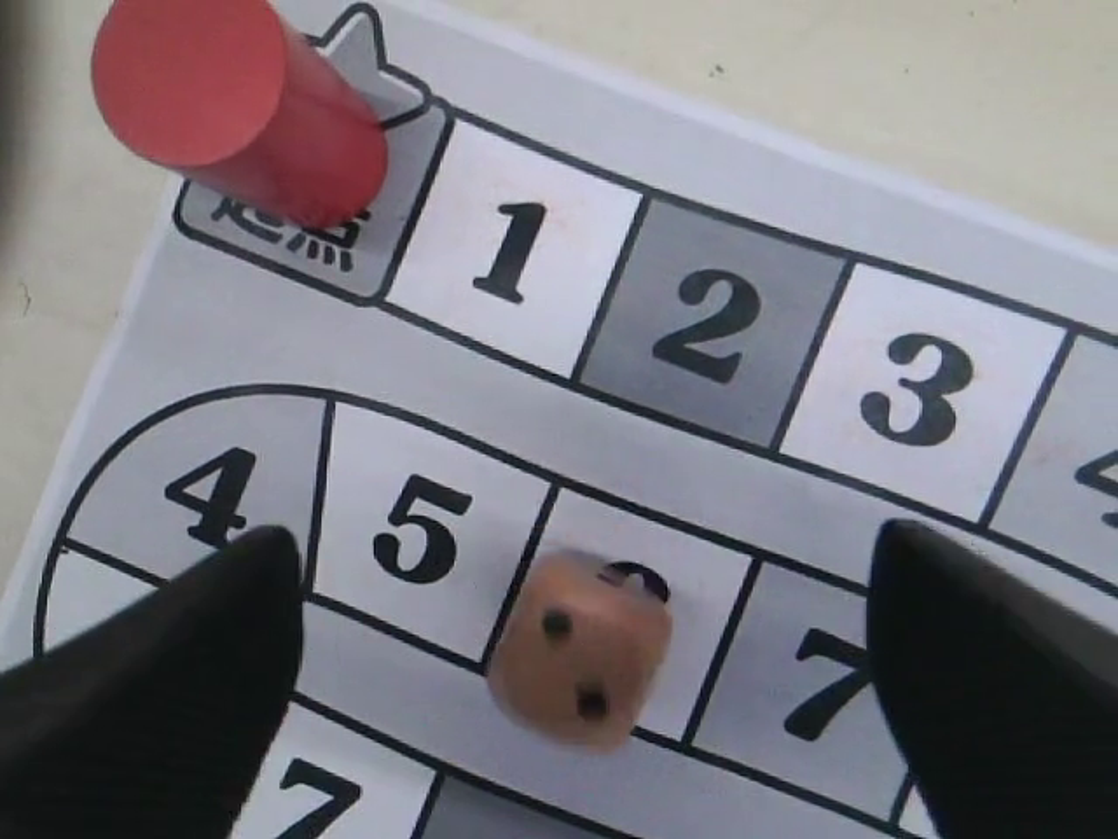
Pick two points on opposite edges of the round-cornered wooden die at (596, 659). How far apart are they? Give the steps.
Real span: about 3.1 cm
Edge pixels: (507, 620), (653, 684)
Span in pixels = sqrt((653 - 507)^2 + (684 - 620)^2) = 159 px
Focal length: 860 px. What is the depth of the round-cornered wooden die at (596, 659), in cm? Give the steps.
Depth = focal length * real span / span in pixels = 860 * 3.1 / 159 = 16.8 cm
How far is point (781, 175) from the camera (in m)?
0.19
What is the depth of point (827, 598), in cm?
18.5
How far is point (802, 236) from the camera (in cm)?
18.7
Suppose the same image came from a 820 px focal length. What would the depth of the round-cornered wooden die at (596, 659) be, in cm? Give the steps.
Depth = focal length * real span / span in pixels = 820 * 3.1 / 159 = 16.0 cm
